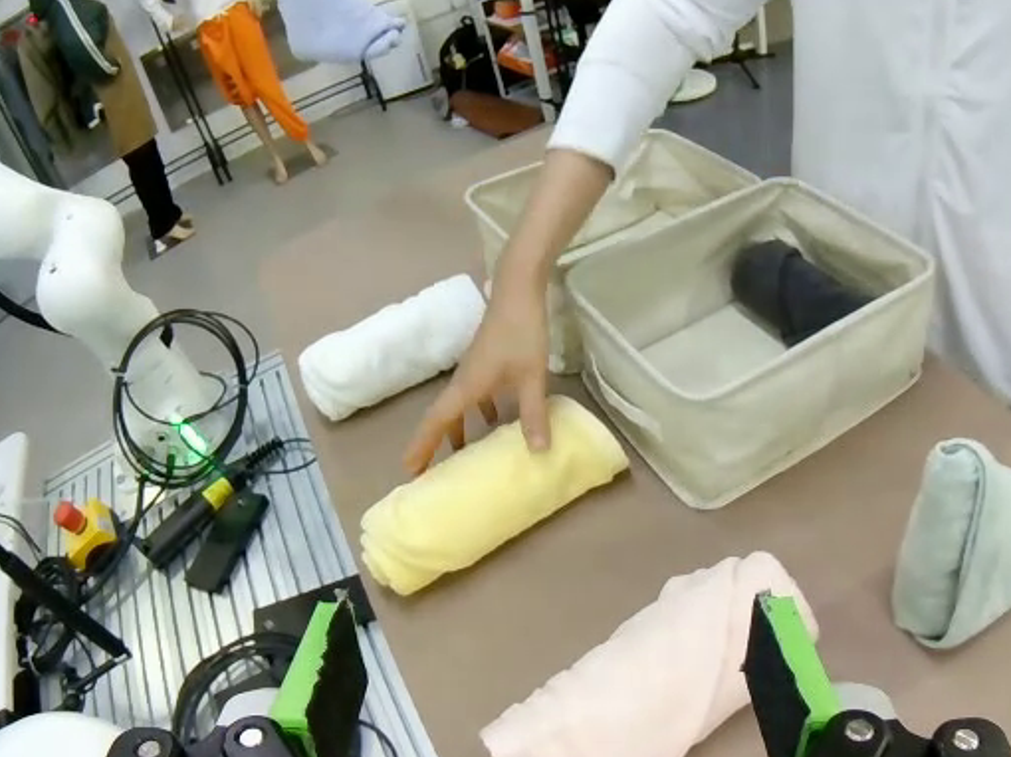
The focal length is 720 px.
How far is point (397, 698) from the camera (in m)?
0.675
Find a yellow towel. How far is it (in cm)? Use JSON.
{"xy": [439, 524], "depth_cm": 55.7}
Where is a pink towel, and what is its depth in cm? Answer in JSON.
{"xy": [597, 738], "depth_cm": 40.4}
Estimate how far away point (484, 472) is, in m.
0.576
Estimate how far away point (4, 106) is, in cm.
279.1
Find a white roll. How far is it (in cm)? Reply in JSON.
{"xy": [417, 337], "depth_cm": 73.6}
